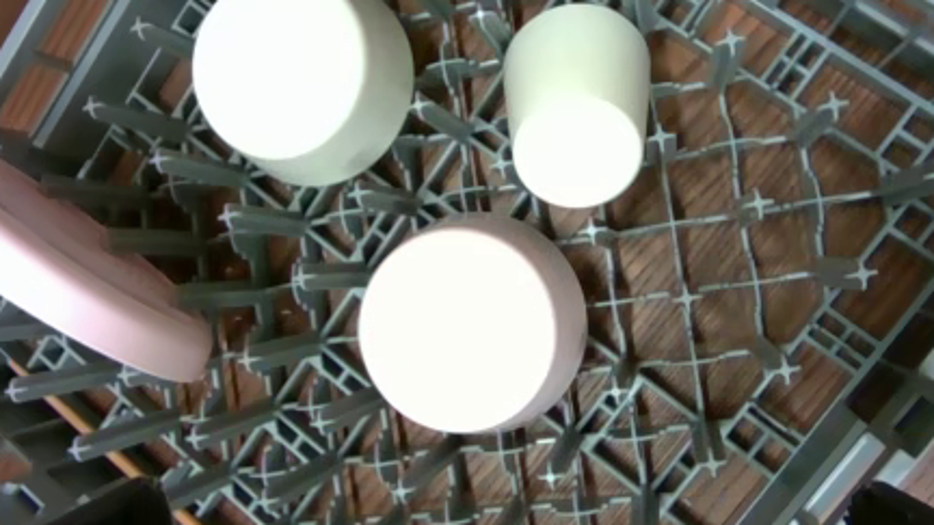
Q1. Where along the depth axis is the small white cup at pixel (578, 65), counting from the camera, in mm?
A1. 313 mm.

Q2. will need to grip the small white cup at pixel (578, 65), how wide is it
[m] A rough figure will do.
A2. 0.06 m.

